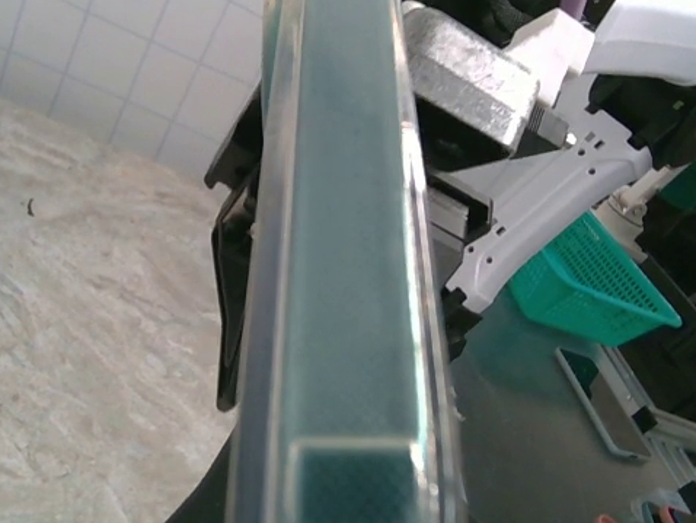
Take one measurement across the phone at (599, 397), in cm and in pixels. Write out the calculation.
Physical size: about 16.5 cm
Endpoints: (574, 353), (634, 459)
Apparent size = sqrt((634 - 574)^2 + (459 - 353)^2) = 122 px
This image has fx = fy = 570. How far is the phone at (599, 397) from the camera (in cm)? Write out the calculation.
Depth = focal length * physical size / apparent size = 570 * 16.5 / 122 = 77.1 cm
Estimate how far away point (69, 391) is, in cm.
41.4
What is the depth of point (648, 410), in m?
0.787
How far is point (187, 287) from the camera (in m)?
0.561
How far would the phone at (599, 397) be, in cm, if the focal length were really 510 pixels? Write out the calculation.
Depth = focal length * physical size / apparent size = 510 * 16.5 / 122 = 69.0 cm
